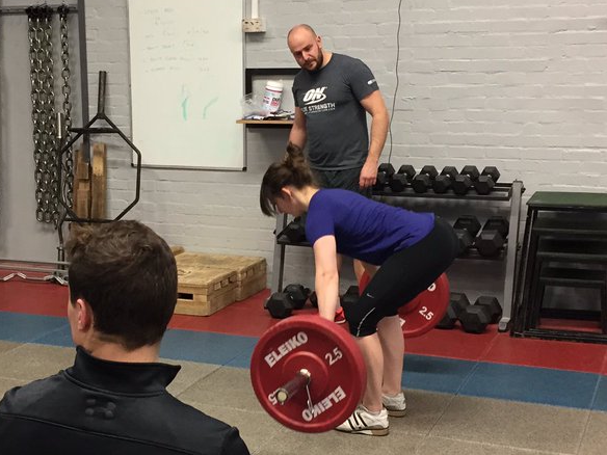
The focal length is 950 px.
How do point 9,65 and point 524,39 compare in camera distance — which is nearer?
point 524,39

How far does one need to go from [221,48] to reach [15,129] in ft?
5.78

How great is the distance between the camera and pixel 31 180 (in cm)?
669

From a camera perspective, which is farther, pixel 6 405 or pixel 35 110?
pixel 35 110

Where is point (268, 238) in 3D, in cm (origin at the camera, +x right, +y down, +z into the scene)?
(-22, 7, 602)

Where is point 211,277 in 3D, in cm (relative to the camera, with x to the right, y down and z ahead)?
(-53, 29, 547)

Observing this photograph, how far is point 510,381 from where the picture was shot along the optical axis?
436cm

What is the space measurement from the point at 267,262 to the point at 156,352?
4.59 metres

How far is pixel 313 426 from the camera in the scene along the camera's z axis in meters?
3.04

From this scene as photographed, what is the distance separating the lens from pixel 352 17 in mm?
5618

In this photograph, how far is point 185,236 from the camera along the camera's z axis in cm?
625

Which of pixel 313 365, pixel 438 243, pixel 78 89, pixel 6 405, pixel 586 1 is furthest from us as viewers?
pixel 78 89

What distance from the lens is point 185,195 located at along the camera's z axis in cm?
620

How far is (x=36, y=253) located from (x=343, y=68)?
9.60 feet

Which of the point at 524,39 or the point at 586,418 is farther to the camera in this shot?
the point at 524,39

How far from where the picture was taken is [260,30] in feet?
19.0

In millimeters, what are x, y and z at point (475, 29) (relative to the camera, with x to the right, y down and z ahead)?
(947, -1095, 5391)

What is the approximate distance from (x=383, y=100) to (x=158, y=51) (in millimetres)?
1682

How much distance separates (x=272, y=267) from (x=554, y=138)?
1783 mm

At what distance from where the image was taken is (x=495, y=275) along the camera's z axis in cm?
552

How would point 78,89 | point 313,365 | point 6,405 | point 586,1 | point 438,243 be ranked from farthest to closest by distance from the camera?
point 78,89 > point 586,1 > point 438,243 > point 313,365 > point 6,405

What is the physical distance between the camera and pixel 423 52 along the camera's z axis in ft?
18.0

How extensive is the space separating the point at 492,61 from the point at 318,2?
1.08 meters
